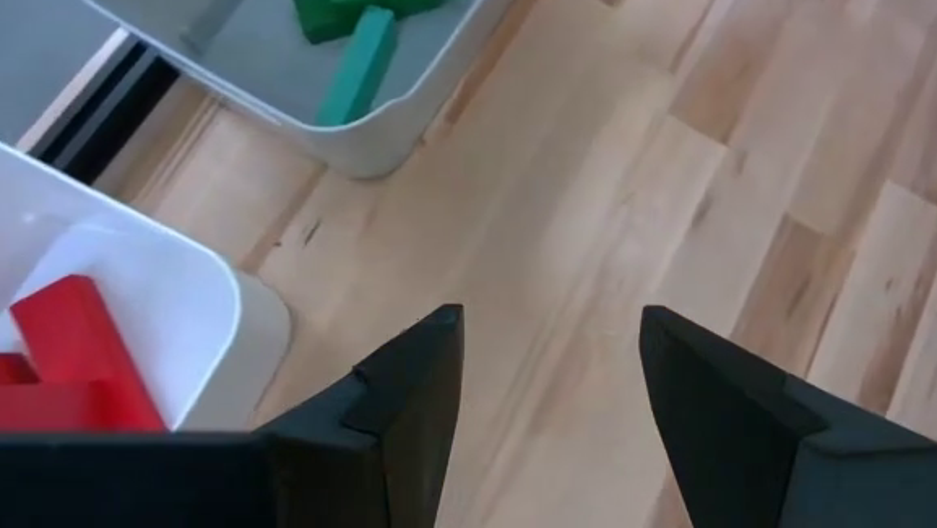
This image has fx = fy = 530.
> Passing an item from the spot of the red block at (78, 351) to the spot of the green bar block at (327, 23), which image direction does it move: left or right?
right
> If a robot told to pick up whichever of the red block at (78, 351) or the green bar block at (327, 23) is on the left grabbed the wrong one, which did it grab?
the green bar block
